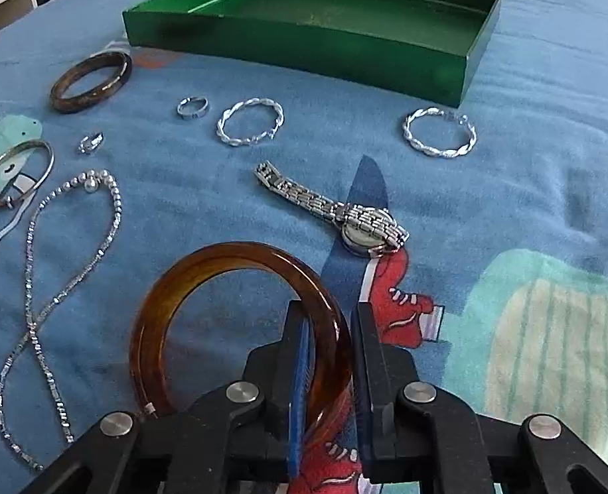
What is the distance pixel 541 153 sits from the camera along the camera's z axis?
0.630 ft

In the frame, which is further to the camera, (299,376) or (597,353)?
(597,353)

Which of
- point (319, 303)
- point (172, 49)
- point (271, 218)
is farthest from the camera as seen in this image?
point (172, 49)

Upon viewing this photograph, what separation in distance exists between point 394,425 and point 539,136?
0.655ft

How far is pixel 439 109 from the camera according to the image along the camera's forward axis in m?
0.22

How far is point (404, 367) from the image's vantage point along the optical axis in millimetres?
89

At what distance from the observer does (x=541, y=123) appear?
0.21 metres

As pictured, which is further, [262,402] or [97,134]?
[97,134]

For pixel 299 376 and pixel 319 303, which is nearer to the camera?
pixel 299 376

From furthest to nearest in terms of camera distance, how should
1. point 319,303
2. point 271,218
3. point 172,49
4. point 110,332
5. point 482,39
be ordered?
1. point 172,49
2. point 482,39
3. point 271,218
4. point 110,332
5. point 319,303

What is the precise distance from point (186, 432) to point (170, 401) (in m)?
0.07

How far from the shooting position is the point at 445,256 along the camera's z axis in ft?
0.52

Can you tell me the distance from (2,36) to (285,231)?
722mm

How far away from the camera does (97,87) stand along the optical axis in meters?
0.26

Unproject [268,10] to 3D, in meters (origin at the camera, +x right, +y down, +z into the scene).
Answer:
(-0.038, -0.230, 0.352)

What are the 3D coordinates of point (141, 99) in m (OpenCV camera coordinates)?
(-0.116, -0.101, 0.258)

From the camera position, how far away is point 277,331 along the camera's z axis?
0.14m

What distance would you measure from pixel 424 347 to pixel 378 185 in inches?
3.15

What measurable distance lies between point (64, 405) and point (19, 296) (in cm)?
6.9

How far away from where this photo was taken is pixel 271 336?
144mm

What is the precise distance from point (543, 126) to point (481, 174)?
0.07 meters

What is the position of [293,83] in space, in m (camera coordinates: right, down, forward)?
(-0.008, -0.105, 0.248)

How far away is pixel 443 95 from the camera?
0.718ft
